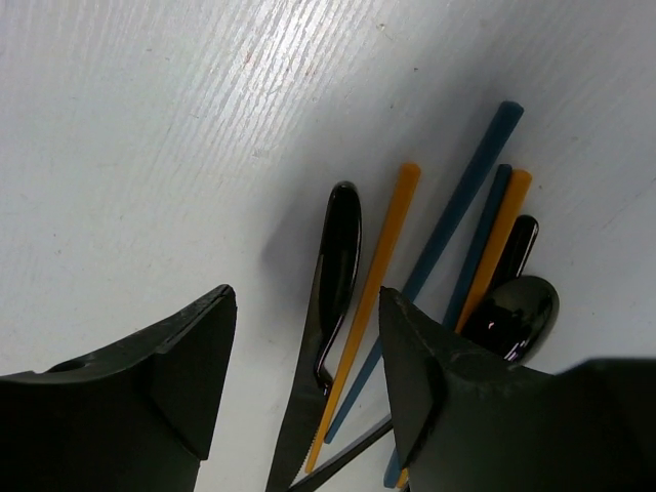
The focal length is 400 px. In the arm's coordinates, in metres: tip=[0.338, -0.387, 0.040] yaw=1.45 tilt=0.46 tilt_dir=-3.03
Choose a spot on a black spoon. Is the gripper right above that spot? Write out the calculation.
Black spoon: at (516, 315)
Going straight down, the gripper lands at: (314, 266)
Error right in the image ~ 0.084 m
Error up in the image ~ -0.015 m
Image right, in the arm's axes = (cos(yaw), sin(yaw)) = (cos(1.45), sin(1.45)) = (0.121, 0.993)
Image up, in the arm's axes = (-sin(yaw), cos(yaw)) = (-0.993, 0.121)
Move = error right * image right + error up * image up = 0.084 * (0.121, 0.993) + (-0.015) * (-0.993, 0.121) = (0.025, 0.082) m
Target = tip + move = (0.338, -0.387) + (0.025, 0.082) = (0.363, -0.305) m
Distance to move = sqrt(0.025**2 + 0.082**2) = 0.086 m
Lined up (within 0.02 m)? 0.086 >= 0.02, so no
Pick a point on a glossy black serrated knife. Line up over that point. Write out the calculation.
Glossy black serrated knife: at (338, 258)
Going straight down, the gripper lands at: (314, 266)
Error right in the image ~ 0.010 m
Error up in the image ~ 0.005 m
Image right, in the arm's axes = (cos(yaw), sin(yaw)) = (cos(1.45), sin(1.45)) = (0.121, 0.993)
Image up, in the arm's axes = (-sin(yaw), cos(yaw)) = (-0.993, 0.121)
Move = error right * image right + error up * image up = 0.010 * (0.121, 0.993) + 0.005 * (-0.993, 0.121) = (-0.004, 0.011) m
Target = tip + move = (0.338, -0.387) + (-0.004, 0.011) = (0.334, -0.376) m
Distance to move = sqrt((-0.004)**2 + 0.011**2) = 0.012 m
Already lined up (within 0.02 m)? 0.012 < 0.02, so yes
